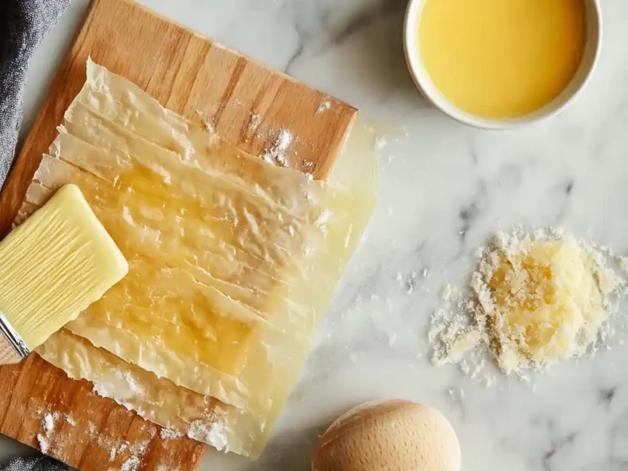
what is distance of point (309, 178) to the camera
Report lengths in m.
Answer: The camera is 0.549 meters from point (309, 178).
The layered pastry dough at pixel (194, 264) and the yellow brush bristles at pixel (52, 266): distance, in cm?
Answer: Close to 7.4 centimeters.
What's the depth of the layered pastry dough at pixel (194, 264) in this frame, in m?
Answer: About 0.553 meters.
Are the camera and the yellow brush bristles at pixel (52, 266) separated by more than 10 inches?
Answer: Yes
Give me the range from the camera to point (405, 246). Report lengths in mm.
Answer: That's 571 millimeters.
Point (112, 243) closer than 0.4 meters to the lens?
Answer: No
